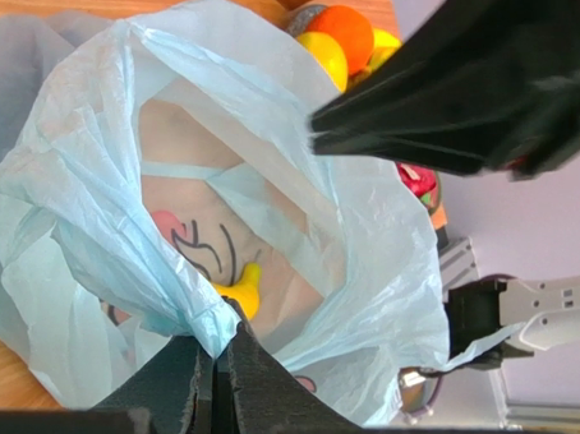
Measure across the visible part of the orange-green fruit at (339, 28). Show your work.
Real size ≈ 6.6 cm
Opposite edges: (323, 12), (368, 57)
Size in the image = sqrt((368 - 323)^2 + (57 - 12)^2) = 64 px
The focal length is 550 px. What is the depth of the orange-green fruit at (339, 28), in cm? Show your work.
Depth = focal length * real size / size in the image = 550 * 6.6 / 64 = 56.7 cm
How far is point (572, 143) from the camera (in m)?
0.196
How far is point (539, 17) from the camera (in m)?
0.175
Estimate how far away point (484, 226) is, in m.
0.862
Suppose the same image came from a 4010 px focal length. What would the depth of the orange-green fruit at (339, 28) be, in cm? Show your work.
Depth = focal length * real size / size in the image = 4010 * 6.6 / 64 = 413.5 cm
